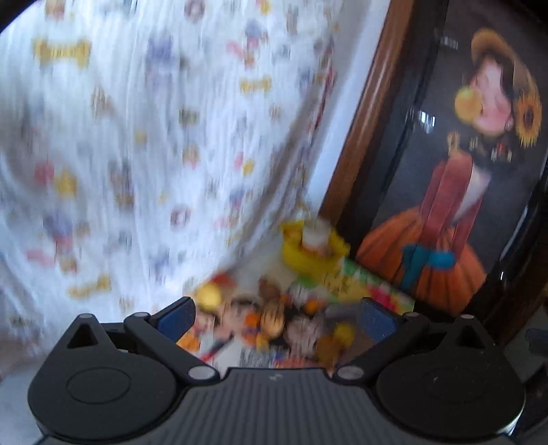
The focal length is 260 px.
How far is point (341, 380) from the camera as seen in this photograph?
0.06 meters

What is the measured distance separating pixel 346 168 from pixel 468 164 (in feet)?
1.70

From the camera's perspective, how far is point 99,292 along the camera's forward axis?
0.29 metres

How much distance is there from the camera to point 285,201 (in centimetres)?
69.8

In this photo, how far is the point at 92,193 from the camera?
0.23 m

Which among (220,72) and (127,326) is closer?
(127,326)

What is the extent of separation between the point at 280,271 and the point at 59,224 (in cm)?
61.0

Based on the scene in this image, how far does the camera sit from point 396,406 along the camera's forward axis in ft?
0.14

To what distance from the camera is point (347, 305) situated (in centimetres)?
66.9

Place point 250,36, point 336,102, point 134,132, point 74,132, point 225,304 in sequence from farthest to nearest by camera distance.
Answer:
point 336,102
point 225,304
point 250,36
point 134,132
point 74,132

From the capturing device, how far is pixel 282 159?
58.8cm

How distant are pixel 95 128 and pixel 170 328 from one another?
233 millimetres

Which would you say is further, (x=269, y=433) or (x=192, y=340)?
(x=192, y=340)

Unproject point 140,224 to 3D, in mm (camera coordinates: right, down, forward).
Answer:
(-182, -18, 308)

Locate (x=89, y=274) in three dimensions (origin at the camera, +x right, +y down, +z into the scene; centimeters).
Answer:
(-24.4, 4.7, 26.4)

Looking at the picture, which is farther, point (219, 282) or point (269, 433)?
point (219, 282)

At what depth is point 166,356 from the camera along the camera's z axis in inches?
2.60

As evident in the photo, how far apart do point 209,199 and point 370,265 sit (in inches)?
35.04

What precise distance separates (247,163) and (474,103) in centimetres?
92.2

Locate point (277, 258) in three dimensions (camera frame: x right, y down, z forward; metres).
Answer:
(0.004, 0.064, 0.803)

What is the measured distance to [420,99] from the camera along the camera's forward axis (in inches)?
29.72

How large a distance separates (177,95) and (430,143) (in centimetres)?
91.2

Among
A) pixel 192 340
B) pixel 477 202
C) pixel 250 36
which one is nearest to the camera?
pixel 250 36
